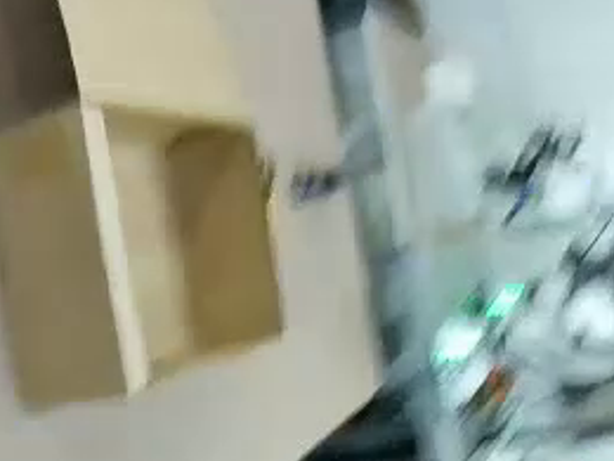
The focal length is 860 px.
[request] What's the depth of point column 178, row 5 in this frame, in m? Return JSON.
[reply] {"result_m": 0.684}
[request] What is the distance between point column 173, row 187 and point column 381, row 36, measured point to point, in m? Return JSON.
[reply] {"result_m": 1.466}
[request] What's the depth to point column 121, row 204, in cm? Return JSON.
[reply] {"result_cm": 68.9}
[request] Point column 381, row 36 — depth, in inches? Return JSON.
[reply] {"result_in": 83.6}
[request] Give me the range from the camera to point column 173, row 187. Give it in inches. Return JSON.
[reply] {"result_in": 30.0}
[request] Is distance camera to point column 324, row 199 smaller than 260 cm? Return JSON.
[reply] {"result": true}
